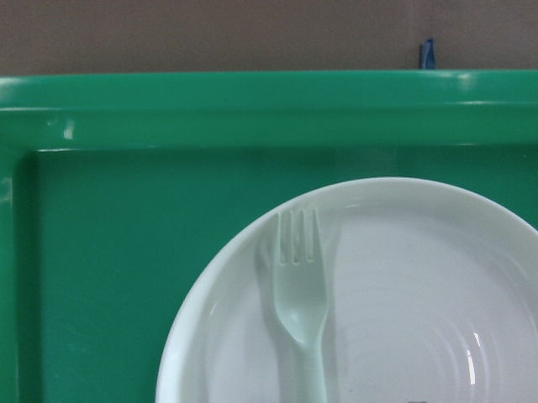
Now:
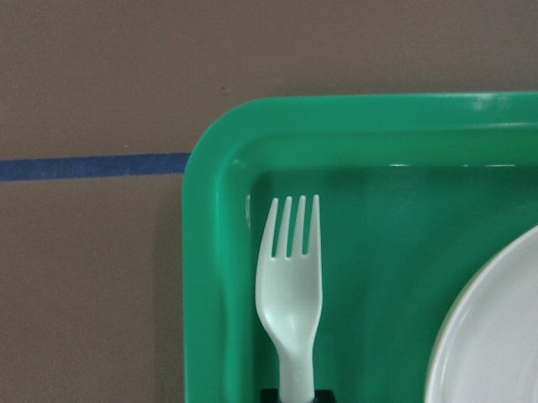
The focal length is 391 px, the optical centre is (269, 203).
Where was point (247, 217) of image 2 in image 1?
[12, 199]
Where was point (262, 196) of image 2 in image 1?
[28, 178]
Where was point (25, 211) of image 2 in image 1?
out of view
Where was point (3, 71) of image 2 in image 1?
out of view
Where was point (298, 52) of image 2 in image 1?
[69, 27]
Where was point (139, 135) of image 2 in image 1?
out of view
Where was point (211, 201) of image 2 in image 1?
out of view
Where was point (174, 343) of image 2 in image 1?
out of view
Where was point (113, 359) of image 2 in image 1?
out of view
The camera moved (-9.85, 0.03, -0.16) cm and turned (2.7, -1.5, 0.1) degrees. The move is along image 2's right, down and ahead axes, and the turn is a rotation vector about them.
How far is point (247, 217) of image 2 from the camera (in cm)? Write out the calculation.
Match in image 1: (12, 199)
Lens distortion: small
With the camera's turn undone = (12, 199) rotated by (-2.7, 1.5, -0.1) degrees = (26, 218)
Parallax in x = 26 - 247 = -221 px
Pixels from centre = 26 - 269 = -243 px
Depth = (focal length * move right - pixels from centre * move ahead) / parallax = (391 * (-9.85) - (-243) * (-0.16)) / (-221) = (-3851.35 - 38.88) / (-221) = -3890.23 / (-221) = 17.6 cm
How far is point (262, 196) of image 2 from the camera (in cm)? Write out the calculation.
Match in image 1: (28, 178)
Lens distortion: small
With the camera's turn undone = (28, 178) rotated by (-2.7, 1.5, -0.1) degrees = (42, 197)
Parallax in x = 42 - 262 = -220 px
Pixels from centre = 42 - 269 = -227 px
Depth = (focal length * move right - pixels from centre * move ahead) / parallax = (391 * (-9.85) - (-227) * (-0.16)) / (-220) = (-3851.35 - 36.32) / (-220) = -3887.67 / (-220) = 17.7 cm
